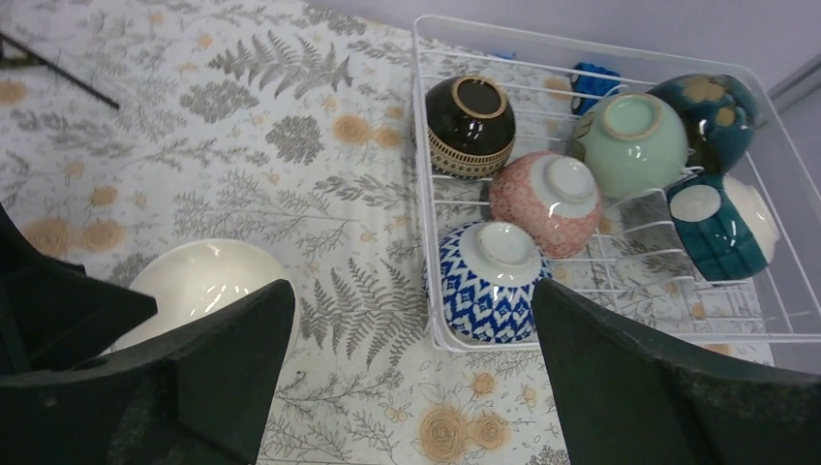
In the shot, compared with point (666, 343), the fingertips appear higher.
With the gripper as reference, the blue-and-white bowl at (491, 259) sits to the right.
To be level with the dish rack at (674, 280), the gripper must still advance 18.3 cm.
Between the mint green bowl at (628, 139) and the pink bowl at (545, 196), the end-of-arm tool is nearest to the pink bowl.
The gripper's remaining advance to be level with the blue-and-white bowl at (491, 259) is 11.3 cm.
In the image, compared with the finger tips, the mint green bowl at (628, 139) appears higher.
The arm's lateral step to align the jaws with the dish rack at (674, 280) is 29.5 cm to the right.
